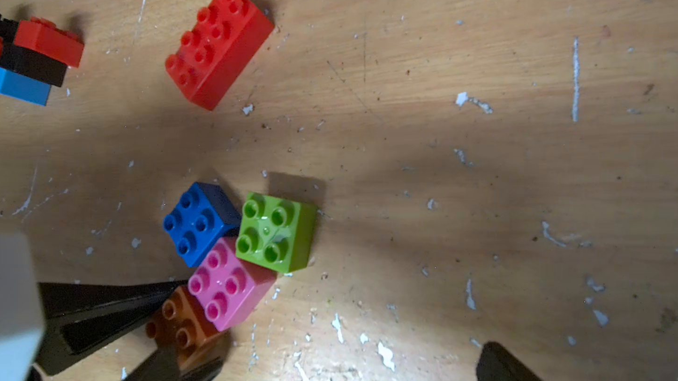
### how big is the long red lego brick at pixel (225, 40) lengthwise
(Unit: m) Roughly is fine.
0.06m.

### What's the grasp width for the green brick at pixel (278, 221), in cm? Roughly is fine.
4cm.

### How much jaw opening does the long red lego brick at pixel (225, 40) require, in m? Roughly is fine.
0.04m.

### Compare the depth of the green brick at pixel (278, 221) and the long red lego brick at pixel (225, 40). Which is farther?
The long red lego brick.

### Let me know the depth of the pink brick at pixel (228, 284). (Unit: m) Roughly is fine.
0.15m.

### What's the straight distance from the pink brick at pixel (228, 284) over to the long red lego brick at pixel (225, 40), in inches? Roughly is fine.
5in.

